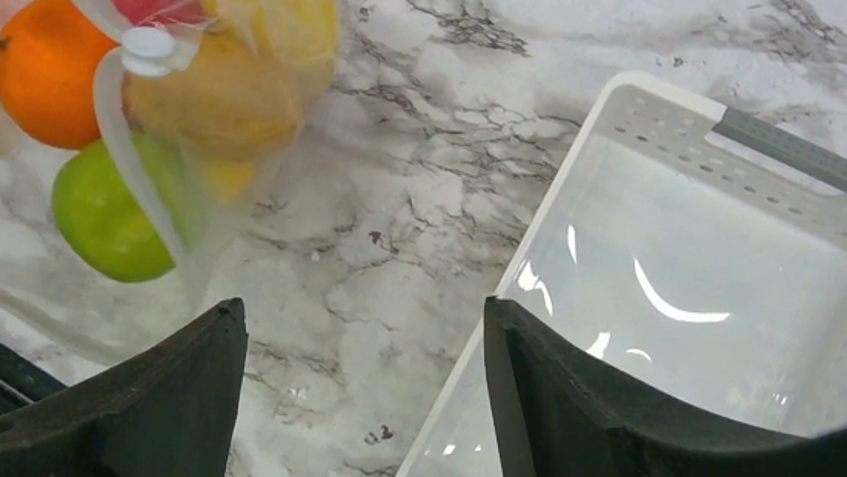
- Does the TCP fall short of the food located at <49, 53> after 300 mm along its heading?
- no
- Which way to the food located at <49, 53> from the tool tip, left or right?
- Compared with the jaws, the food located at <49, 53> is off to the left.
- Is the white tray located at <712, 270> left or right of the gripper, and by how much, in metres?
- The sideways correction needed to align the end effector with the white tray located at <712, 270> is 0.220 m to the right.
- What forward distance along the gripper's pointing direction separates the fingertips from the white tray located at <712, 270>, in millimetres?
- The approach depth from the fingertips to the white tray located at <712, 270> is about 156 mm.
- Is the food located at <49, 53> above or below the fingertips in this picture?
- The food located at <49, 53> appears above the fingertips in the picture.
